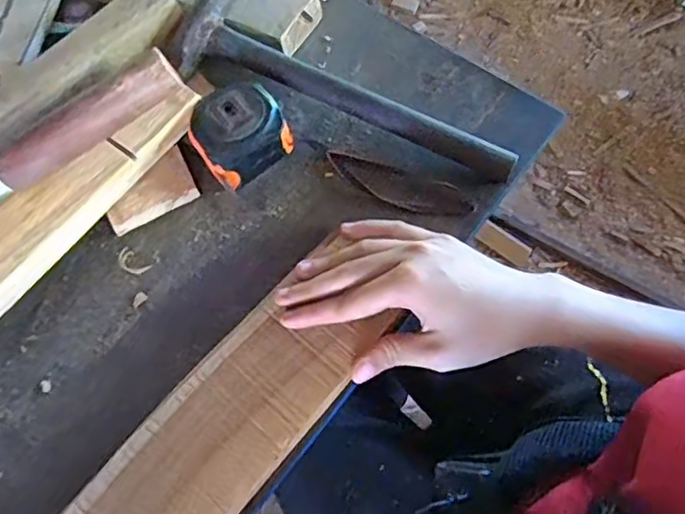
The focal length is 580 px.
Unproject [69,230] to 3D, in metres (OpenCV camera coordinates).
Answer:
(-0.168, -0.019, 0.383)

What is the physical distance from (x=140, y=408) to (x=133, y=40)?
0.850ft

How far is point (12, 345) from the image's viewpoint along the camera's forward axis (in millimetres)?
400

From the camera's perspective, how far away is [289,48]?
17.83 inches

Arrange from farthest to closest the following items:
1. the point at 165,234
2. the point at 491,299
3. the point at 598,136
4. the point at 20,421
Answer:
the point at 598,136 → the point at 165,234 → the point at 20,421 → the point at 491,299

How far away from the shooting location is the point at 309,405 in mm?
345

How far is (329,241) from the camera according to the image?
382 millimetres

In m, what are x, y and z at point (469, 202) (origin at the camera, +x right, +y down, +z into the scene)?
(0.088, -0.038, 0.391)

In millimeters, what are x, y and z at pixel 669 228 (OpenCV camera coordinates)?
(683, -60, 1159)

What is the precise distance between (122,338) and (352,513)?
0.270 m

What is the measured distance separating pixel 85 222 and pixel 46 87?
110 mm

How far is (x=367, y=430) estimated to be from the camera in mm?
575

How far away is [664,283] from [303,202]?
0.967m

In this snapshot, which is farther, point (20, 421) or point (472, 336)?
point (20, 421)

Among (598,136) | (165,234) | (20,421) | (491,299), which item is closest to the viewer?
(491,299)

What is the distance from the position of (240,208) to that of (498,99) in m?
0.207

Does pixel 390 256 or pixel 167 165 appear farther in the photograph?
pixel 167 165

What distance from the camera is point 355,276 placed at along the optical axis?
0.343 m

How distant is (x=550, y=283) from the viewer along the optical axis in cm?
34.7

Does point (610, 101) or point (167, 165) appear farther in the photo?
point (610, 101)

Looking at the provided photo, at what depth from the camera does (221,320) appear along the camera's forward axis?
1.255 feet

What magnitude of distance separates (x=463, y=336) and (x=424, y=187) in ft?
0.371

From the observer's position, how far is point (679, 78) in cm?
132.0
